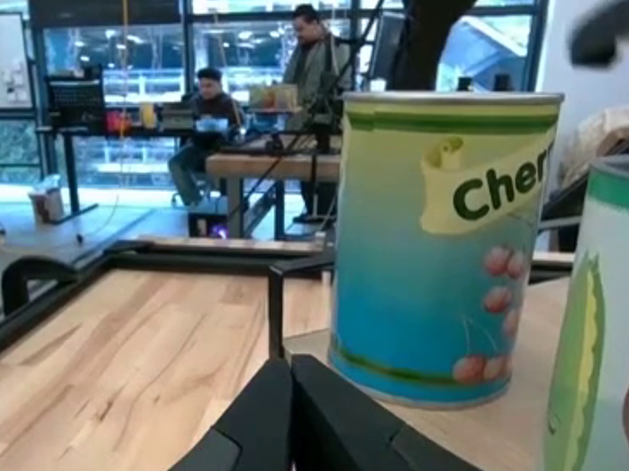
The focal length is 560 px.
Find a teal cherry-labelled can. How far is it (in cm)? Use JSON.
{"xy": [445, 166], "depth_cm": 16.1}
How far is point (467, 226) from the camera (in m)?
0.165
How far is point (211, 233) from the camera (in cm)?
294.5
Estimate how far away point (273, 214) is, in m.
3.372
